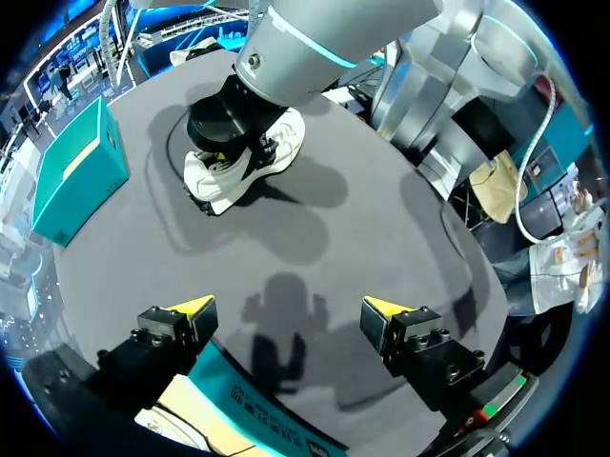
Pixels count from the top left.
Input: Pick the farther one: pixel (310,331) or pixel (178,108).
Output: pixel (178,108)
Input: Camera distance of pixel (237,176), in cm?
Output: approx. 31.3cm
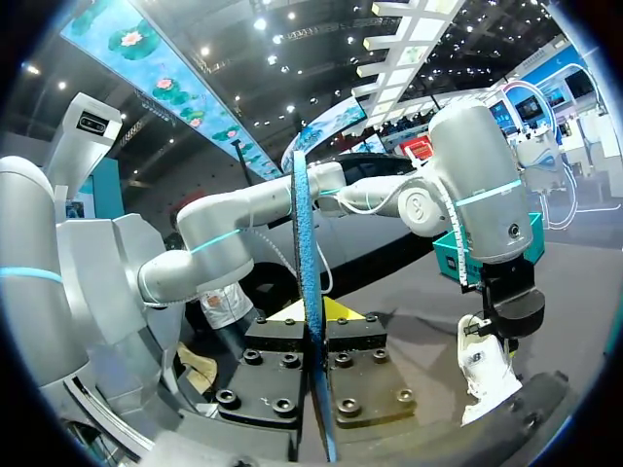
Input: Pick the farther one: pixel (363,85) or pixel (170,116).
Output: pixel (363,85)
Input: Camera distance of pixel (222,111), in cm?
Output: approx. 461.0cm
